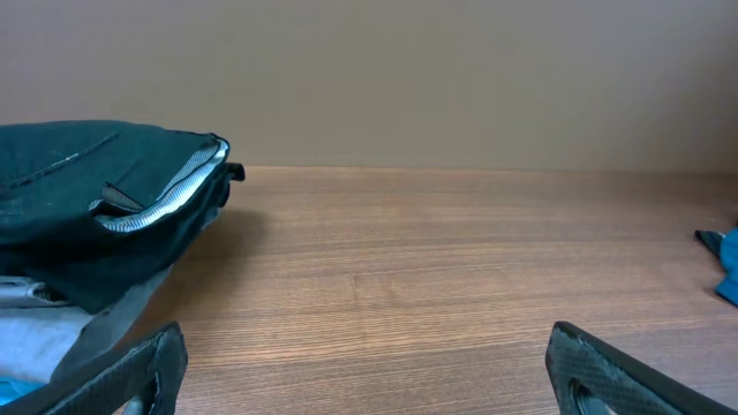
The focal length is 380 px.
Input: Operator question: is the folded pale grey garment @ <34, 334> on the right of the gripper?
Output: no
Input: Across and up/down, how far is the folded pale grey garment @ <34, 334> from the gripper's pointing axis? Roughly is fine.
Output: To line the gripper up with the folded pale grey garment @ <34, 334> in its own frame, it should move 19 centimeters left and 9 centimeters down.
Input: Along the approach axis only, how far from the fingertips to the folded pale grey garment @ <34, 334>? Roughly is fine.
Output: Moving straight along its axis, the tool tip reaches the level of the folded pale grey garment @ <34, 334> after 9 centimeters.
